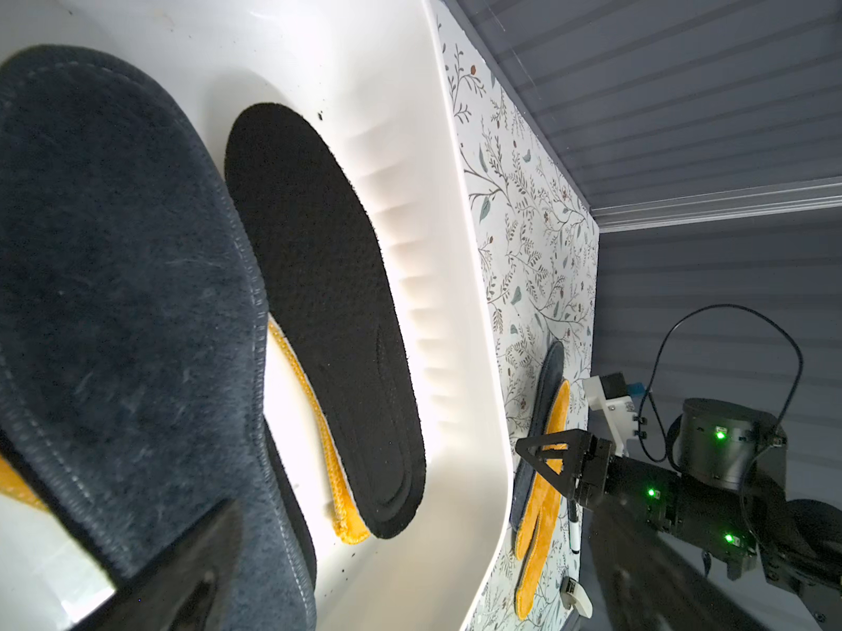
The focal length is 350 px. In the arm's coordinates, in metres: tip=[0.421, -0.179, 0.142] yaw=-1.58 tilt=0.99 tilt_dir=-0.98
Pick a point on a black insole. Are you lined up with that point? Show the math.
Black insole: pixel (308, 226)
Spot straight below the gripper: (256, 448)
Gap right in the image ≈ 0.030 m
Gap up in the image ≈ 0.094 m
Image right, in the arm's axes = (cos(yaw), sin(yaw)) = (cos(-1.58), sin(-1.58)) = (-0.009, -1.000)
Image up, in the arm's axes = (-sin(yaw), cos(yaw)) = (1.000, -0.009)
Move = gap right × image right + gap up × image up = 0.030 × (-0.009, -1.000) + 0.094 × (1.000, -0.009) = (0.094, -0.031) m
New position = tip + move = (0.421, -0.179) + (0.094, -0.031) = (0.515, -0.210) m
Length of the move = √(0.094² + (-0.031)²) = 0.099 m
Lined up (within 0.02 m)? 0.099 ≥ 0.02, so no
